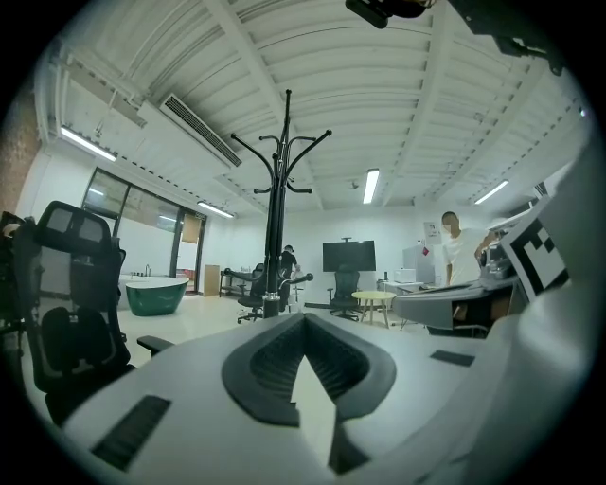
Give me the depth of point <255, 305>.
9.4 feet or so.
distance from point <327, 217> to the stand at <276, 219>?
The distance is about 15.0 feet.
Which of these is closer to the viewer: point <187, 131> or the stand at <276, 219>?
The nearer one is the stand at <276, 219>.
How far into the scene is point <354, 162>, counting from the camera?
I'd say 9.6 feet.
